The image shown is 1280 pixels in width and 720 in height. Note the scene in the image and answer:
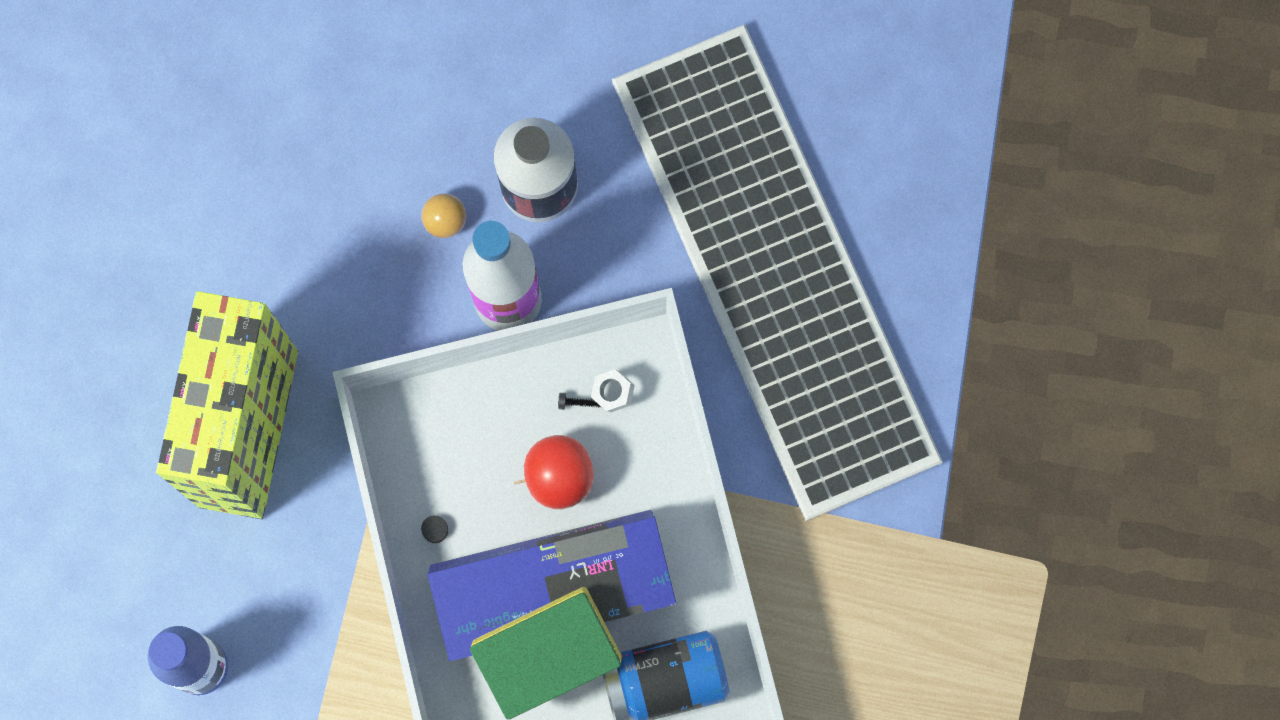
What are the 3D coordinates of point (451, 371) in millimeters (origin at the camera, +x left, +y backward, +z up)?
(167, -2469, -10)

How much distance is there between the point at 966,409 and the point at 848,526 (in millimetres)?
962

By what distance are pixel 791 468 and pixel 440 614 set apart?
1.094 ft

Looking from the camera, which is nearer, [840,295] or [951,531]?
[840,295]

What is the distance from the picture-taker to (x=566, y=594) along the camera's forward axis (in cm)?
235.9

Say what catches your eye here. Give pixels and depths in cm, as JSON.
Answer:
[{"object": "keyboard", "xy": [776, 273], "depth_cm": 247.1}, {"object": "bolt", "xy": [575, 402], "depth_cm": 245.2}]

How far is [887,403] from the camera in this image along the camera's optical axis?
2447mm

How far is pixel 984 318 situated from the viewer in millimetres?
3396

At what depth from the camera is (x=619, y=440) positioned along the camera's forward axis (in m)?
2.455

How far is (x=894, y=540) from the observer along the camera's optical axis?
2438mm

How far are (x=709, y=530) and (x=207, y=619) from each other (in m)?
0.444

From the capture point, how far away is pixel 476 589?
235.5 centimetres

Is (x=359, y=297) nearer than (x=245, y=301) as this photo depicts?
No

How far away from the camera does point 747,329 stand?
96.79 inches

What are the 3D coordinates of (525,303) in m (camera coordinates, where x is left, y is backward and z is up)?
(0.098, -2.397, 0.048)

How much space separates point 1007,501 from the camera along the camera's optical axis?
3.353 meters

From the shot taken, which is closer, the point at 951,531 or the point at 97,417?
the point at 97,417

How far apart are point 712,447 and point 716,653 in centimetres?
17.4
